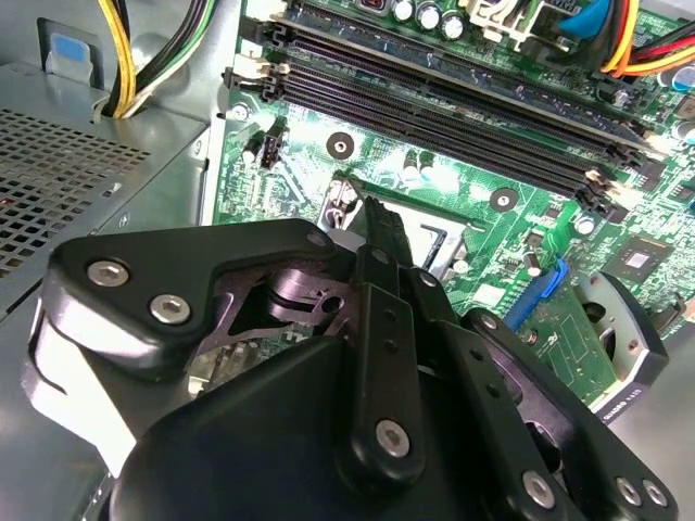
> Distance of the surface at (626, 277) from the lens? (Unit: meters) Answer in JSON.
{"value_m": 0.20}
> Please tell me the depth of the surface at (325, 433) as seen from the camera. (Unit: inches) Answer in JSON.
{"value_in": 3}
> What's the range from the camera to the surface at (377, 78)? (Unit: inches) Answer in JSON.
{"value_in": 6}
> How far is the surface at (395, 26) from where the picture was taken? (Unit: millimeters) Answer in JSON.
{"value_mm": 152}
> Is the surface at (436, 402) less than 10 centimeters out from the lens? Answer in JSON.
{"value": true}
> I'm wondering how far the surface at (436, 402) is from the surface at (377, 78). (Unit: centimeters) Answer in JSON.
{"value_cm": 12}
